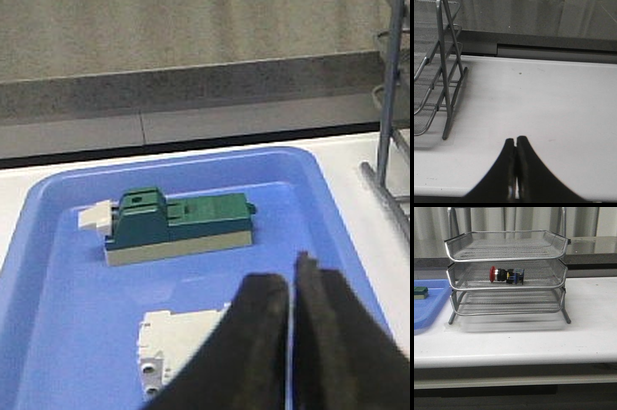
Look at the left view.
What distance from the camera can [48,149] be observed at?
76.5cm

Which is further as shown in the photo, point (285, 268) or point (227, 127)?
point (227, 127)

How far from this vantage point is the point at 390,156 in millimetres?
668

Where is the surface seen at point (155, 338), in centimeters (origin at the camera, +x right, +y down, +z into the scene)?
(-3.0, 8.3, 45.0)

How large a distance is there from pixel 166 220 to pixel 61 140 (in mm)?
236

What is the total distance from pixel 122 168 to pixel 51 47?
20.9 cm

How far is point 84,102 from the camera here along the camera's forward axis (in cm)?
73.0

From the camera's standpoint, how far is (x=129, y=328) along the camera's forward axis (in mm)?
518

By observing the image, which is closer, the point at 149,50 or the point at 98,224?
the point at 98,224

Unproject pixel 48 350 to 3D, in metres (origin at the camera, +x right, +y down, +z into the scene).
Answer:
(-0.106, 0.100, 0.508)

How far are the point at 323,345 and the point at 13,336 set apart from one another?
1.445 ft

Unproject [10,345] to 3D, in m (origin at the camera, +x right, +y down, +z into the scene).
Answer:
(-0.127, 0.092, 0.493)

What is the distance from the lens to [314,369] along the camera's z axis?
0.302ft

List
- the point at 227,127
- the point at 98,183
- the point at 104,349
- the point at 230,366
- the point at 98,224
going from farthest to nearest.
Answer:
the point at 227,127 → the point at 98,183 → the point at 98,224 → the point at 104,349 → the point at 230,366

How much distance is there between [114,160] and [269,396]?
676 millimetres

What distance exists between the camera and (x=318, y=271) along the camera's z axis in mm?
113

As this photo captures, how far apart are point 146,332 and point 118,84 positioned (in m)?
0.335

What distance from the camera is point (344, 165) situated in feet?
2.281

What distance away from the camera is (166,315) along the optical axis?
1.529 ft

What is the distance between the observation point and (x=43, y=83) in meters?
0.715

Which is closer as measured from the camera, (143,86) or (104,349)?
(104,349)

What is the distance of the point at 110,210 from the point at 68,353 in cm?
12.6

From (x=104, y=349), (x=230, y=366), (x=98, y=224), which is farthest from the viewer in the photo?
(x=98, y=224)
